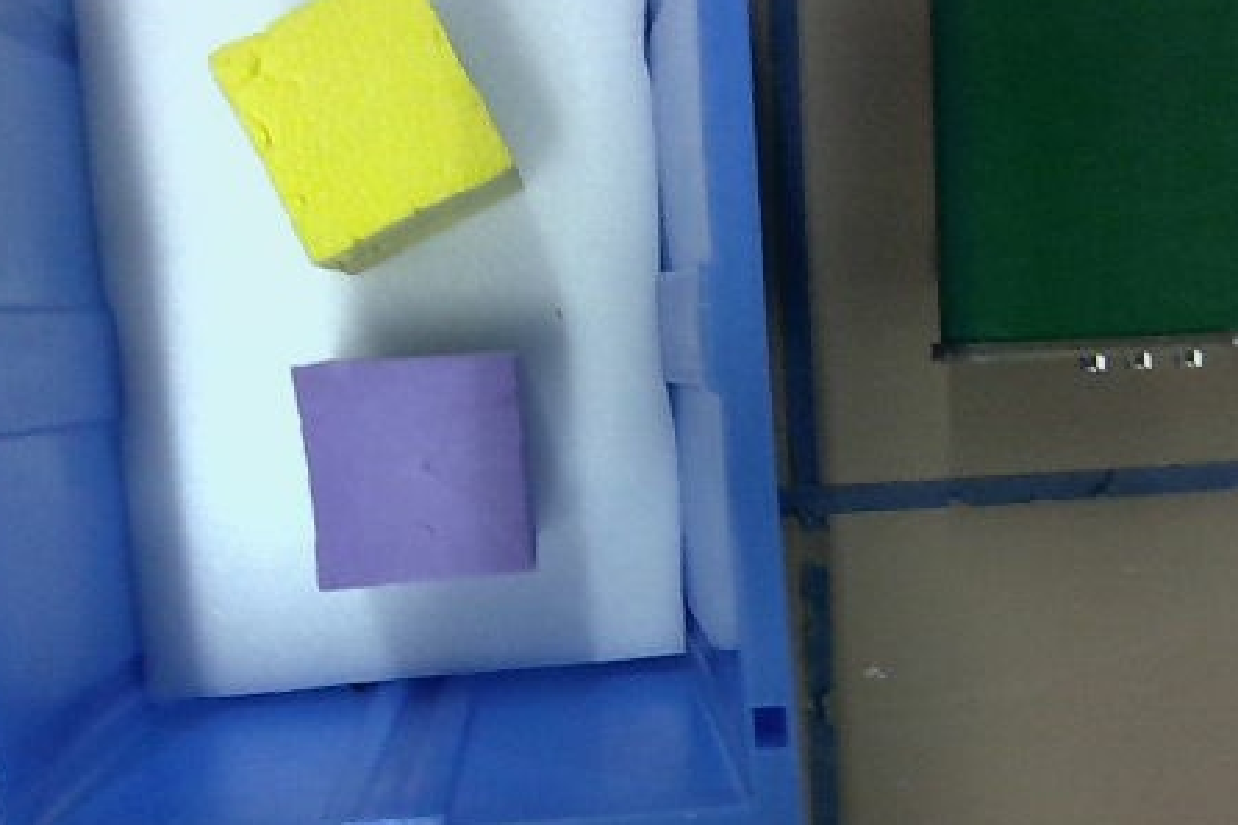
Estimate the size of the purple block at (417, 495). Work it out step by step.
Actual size ≈ 5.9 cm
Opposite edges: (404, 360), (425, 578)
Size in the image = √((425 − 404)² + (578 − 360)²) = 219 px
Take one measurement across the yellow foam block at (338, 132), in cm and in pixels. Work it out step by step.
Actual size ≈ 5.7 cm
Opposite edges: (267, 170), (461, 68)
Size in the image = √((461 − 267)² + (170 − 68)²) = 219 px
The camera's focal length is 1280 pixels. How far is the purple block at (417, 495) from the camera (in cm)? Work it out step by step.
Distance from the camera = focal length × actual size ÷ size in the image = 1280 × 5.9 ÷ 219 = 34.5 cm
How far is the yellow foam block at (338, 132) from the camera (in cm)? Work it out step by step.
Distance from the camera = focal length × actual size ÷ size in the image = 1280 × 5.7 ÷ 219 = 33.3 cm
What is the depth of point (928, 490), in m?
0.441
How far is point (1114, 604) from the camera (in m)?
0.447
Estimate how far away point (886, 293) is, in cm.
43.3
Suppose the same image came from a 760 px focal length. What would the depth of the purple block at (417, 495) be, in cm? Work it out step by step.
Distance from the camera = focal length × actual size ÷ size in the image = 760 × 5.9 ÷ 219 = 20.5 cm
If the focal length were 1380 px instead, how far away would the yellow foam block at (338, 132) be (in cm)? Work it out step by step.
Distance from the camera = focal length × actual size ÷ size in the image = 1380 × 5.7 ÷ 219 = 35.9 cm
